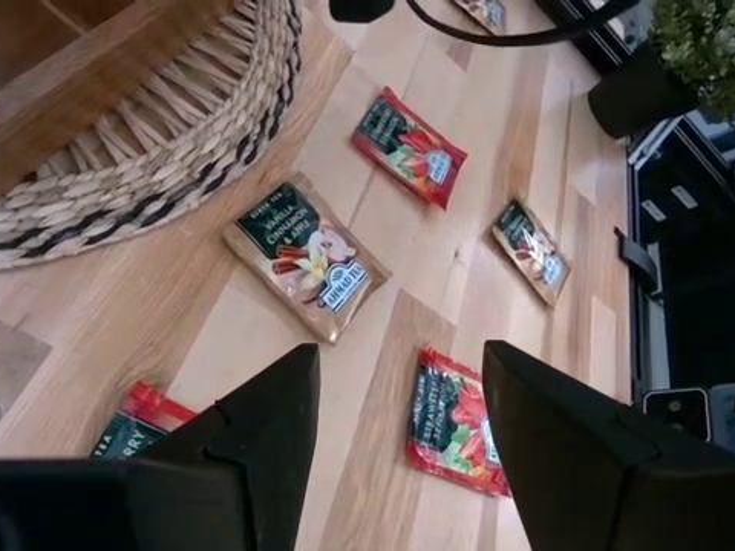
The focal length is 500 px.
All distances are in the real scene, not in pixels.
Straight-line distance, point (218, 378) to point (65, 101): 12 centimeters.
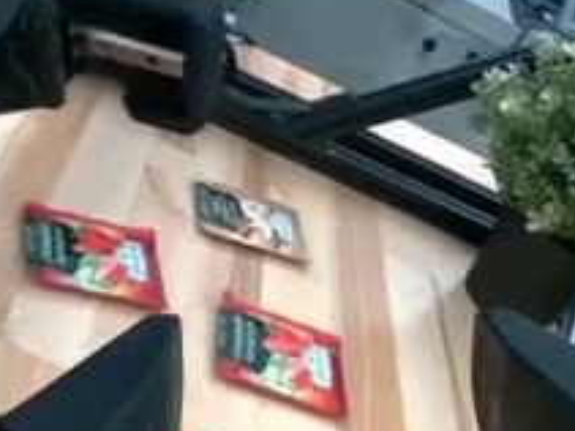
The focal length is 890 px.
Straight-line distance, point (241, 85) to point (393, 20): 338 centimeters.
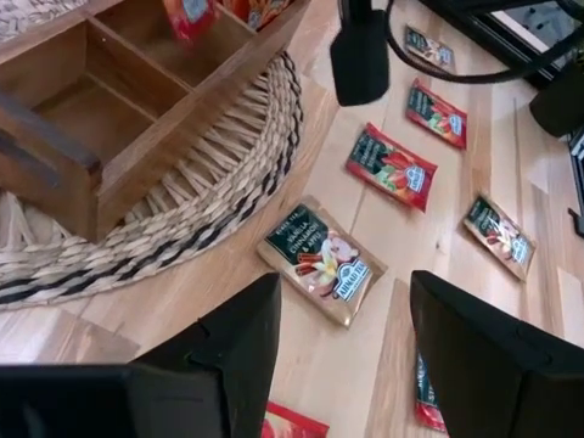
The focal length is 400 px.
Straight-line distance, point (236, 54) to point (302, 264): 14 centimeters.
